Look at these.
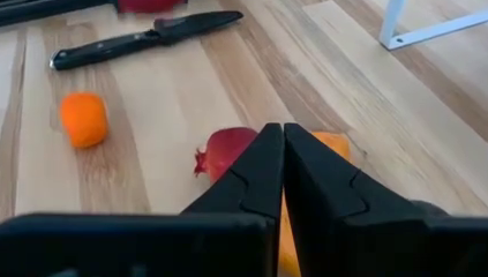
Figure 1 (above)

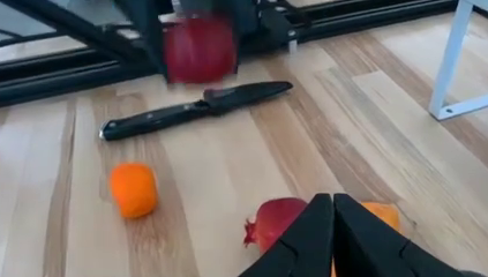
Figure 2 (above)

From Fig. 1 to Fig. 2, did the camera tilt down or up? up
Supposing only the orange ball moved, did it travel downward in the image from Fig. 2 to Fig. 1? no
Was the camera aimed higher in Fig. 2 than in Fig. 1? yes
